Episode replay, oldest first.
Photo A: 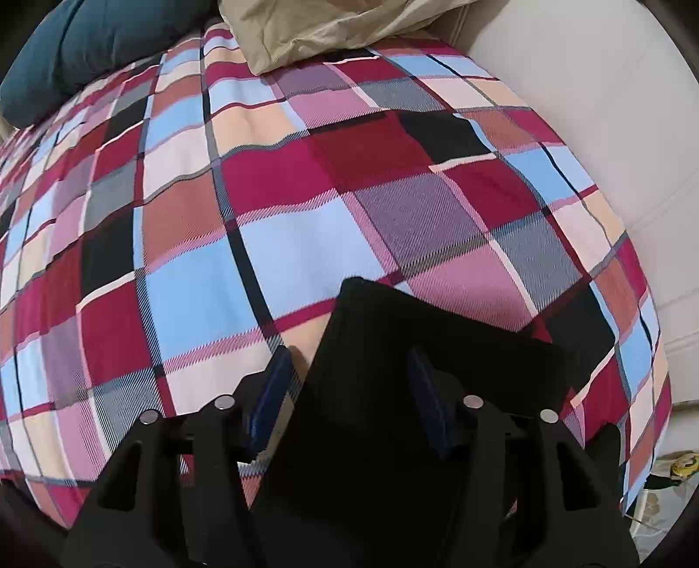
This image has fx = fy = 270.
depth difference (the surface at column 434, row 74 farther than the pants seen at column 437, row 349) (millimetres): 97
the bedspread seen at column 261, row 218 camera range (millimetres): 146
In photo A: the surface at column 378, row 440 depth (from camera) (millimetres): 108
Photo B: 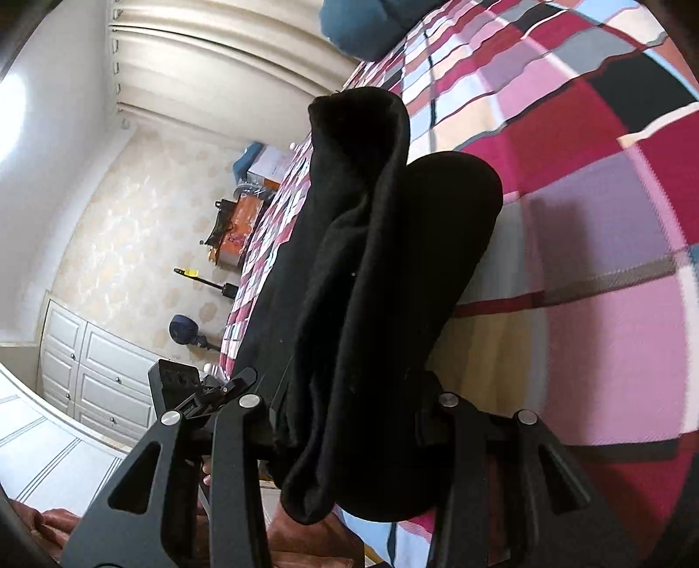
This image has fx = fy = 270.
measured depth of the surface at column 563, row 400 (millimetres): 69
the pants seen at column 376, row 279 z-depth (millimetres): 84
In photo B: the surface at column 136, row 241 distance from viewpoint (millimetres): 1798
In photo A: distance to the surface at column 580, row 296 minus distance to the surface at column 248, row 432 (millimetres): 73
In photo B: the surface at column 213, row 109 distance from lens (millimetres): 1604
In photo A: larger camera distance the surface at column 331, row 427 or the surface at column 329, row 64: surface at column 329, row 64
